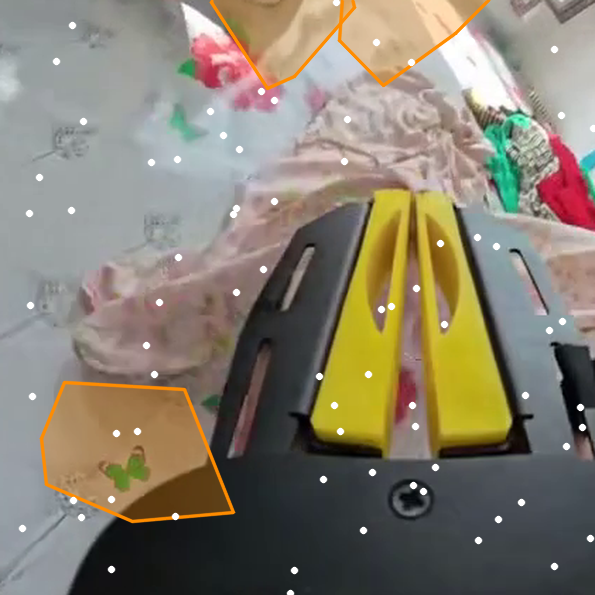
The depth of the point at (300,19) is 0.600 meters.
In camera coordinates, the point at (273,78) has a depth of 0.516 meters.
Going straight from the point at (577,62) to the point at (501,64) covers 0.496 meters.
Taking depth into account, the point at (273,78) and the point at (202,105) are 0.146 meters apart.
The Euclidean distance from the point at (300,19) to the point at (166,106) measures 0.378 meters.
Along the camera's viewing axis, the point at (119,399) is 0.302 meters out.
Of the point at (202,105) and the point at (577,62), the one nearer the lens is the point at (202,105).
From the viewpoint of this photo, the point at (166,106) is 0.397 meters away.
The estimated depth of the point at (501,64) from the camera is 1.642 meters.
